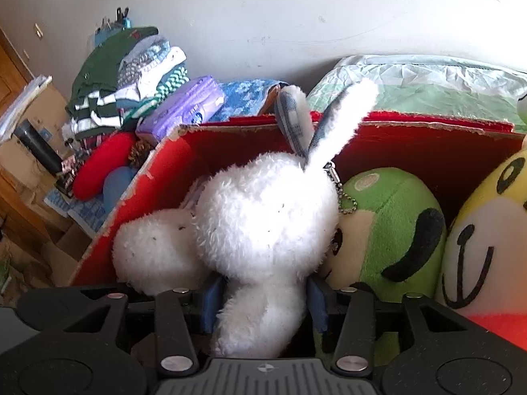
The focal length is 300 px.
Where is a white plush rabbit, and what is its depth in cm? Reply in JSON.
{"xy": [266, 216], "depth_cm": 11.2}
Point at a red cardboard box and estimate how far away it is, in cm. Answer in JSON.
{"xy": [419, 144], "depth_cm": 14.8}
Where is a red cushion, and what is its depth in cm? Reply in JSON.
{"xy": [106, 168], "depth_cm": 48.5}
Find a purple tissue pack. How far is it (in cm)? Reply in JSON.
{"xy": [186, 104], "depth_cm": 47.3}
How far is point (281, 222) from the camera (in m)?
0.112
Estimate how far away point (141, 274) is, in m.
0.158
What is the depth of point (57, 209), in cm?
58.7
